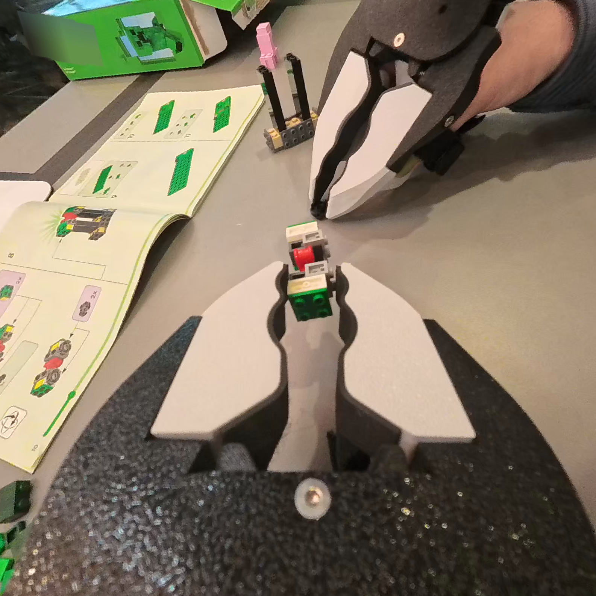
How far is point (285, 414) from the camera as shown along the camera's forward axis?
0.080 meters

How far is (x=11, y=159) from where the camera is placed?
39.1 cm

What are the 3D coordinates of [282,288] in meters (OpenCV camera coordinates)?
(-0.006, -0.004, 0.121)

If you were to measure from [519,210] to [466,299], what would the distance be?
0.078 metres

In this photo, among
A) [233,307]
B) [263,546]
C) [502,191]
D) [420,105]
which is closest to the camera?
[263,546]

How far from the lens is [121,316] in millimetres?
211

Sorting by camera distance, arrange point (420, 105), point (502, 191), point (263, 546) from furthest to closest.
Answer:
point (502, 191)
point (420, 105)
point (263, 546)

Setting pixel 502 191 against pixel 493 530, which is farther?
pixel 502 191

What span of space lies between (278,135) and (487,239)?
0.192 metres

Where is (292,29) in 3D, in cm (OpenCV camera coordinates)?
(-0.7, -38.1, 41.6)

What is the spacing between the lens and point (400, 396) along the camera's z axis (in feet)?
0.232

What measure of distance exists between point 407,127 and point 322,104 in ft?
0.222

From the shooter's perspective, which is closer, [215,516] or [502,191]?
[215,516]

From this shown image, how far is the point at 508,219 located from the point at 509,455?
178mm

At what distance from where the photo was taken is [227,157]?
0.286 m

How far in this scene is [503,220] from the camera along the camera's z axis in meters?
0.187

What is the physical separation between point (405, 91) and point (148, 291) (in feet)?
0.686

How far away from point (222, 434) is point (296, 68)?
0.266 m

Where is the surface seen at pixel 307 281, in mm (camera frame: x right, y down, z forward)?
(4, -7, 123)

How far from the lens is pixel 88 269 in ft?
0.767

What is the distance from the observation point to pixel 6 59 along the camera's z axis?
2.198 metres

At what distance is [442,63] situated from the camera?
14.4cm
